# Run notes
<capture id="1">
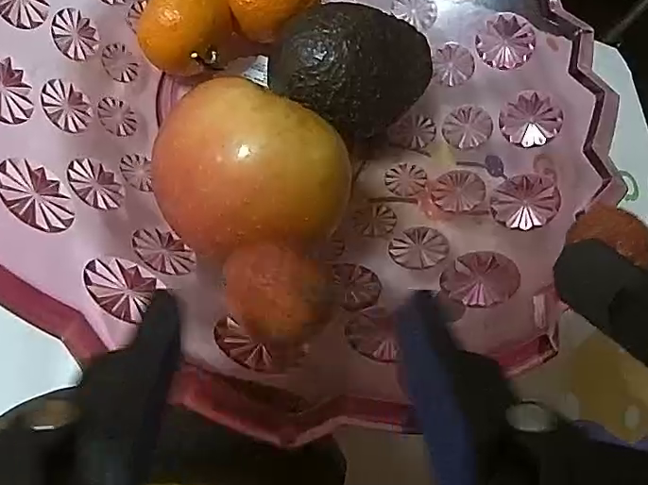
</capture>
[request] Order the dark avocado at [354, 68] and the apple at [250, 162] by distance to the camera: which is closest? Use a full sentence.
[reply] For the dark avocado at [354, 68] versus the apple at [250, 162], closer to the camera is the apple.
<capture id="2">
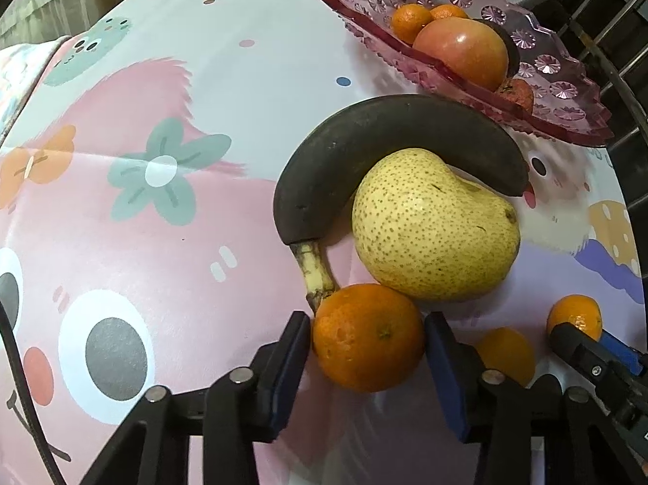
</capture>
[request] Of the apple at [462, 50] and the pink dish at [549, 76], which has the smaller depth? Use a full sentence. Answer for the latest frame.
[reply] Checking the apple at [462, 50] against the pink dish at [549, 76], the one with less depth is the apple.
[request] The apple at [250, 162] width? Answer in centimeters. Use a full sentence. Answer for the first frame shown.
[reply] The true width of the apple at [250, 162] is 6.4cm.
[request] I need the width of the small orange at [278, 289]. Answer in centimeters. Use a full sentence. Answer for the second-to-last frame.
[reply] The width across the small orange at [278, 289] works out to 3.2cm.
